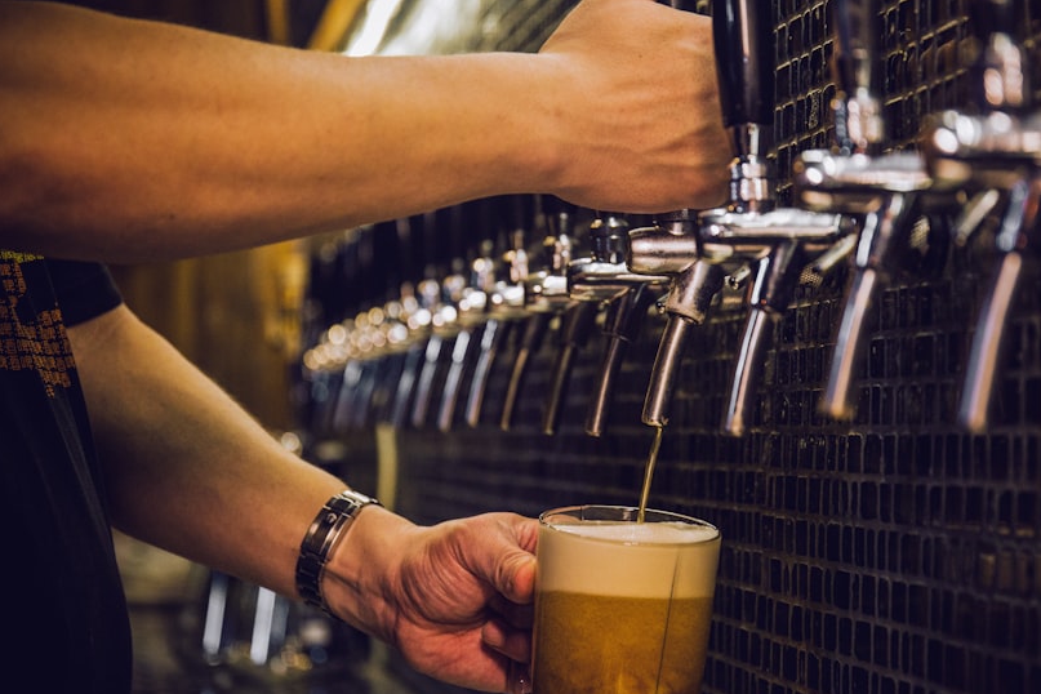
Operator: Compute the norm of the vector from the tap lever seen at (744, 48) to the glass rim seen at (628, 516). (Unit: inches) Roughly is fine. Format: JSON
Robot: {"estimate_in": 11}
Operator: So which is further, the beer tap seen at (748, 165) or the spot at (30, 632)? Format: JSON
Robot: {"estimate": "spot at (30, 632)"}
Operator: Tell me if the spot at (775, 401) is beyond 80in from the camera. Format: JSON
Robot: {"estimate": false}
